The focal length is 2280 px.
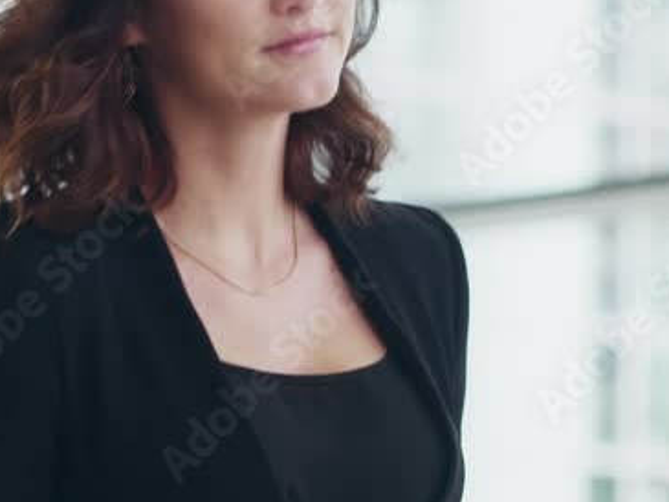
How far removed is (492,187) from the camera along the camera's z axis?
19.0 ft

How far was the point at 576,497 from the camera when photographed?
5808mm

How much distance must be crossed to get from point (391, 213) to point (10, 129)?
0.37 m

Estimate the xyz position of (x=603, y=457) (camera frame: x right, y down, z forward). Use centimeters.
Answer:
(68, 52, 573)

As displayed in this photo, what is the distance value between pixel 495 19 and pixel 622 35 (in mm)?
448

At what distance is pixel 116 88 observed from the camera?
1889mm

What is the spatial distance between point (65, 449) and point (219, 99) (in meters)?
0.32

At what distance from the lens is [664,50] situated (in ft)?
17.8

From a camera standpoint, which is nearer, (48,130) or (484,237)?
(48,130)

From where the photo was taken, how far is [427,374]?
195 cm

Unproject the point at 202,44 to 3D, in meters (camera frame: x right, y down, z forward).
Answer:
(-0.11, -0.17, 1.86)

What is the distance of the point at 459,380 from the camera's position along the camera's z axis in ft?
6.72

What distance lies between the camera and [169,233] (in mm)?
1929

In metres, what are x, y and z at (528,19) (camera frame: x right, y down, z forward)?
(0.49, -0.58, 5.72)

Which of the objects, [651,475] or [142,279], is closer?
[142,279]

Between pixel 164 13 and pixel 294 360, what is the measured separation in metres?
0.31

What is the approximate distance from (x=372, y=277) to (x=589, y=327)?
12.3 feet

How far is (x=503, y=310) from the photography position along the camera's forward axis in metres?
5.89

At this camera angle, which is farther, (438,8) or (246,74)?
(438,8)

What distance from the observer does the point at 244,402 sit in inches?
71.5

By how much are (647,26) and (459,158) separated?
2.24ft
